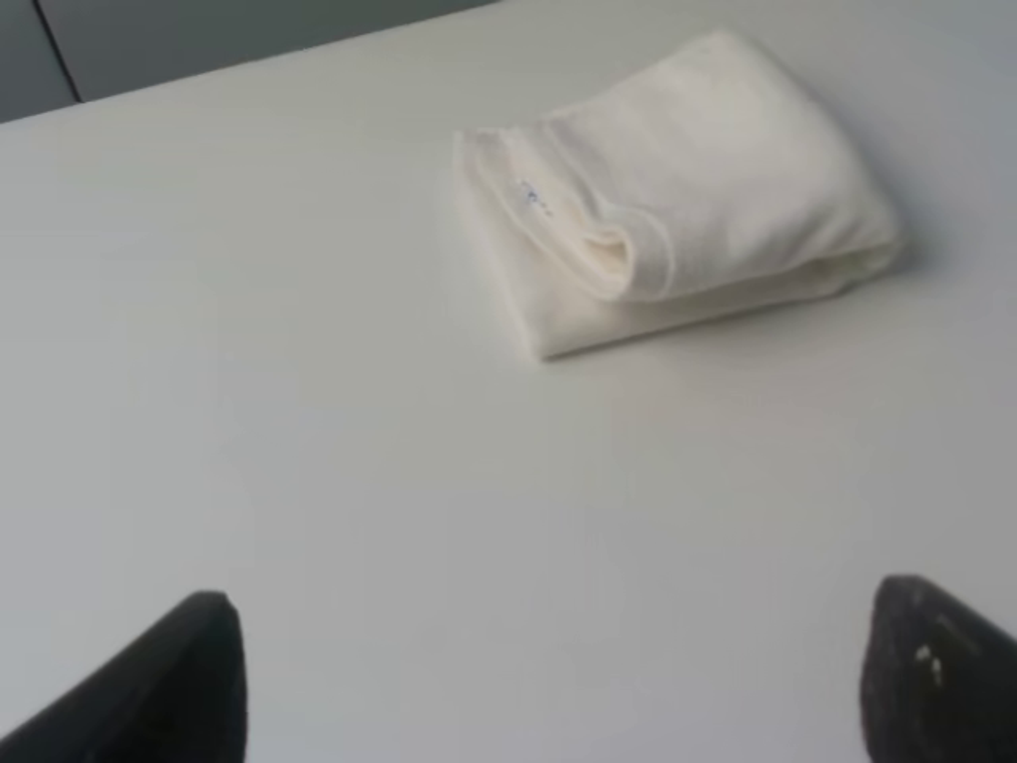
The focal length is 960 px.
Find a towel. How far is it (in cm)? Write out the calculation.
Pixel: (676, 191)
Endpoints: (498, 273), (843, 134)
Size in pixels = √((843 - 498)² + (273 - 134)²) = 372 px
Actual size ≈ 18.8 cm
Distance = focal length × actual size / size in pixels = 960 × 18.8 / 372 = 48.5 cm
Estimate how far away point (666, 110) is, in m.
0.549
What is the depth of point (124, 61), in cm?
69.4
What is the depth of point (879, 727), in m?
0.119
